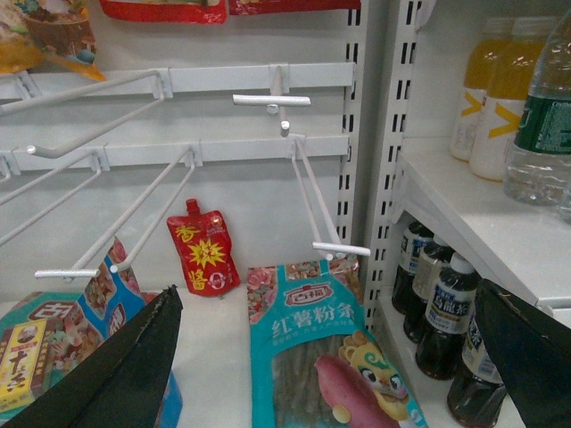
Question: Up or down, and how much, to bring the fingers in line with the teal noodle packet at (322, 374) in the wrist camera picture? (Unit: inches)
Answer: down by 12.2

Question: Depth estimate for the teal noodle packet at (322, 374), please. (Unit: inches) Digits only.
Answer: 17.3

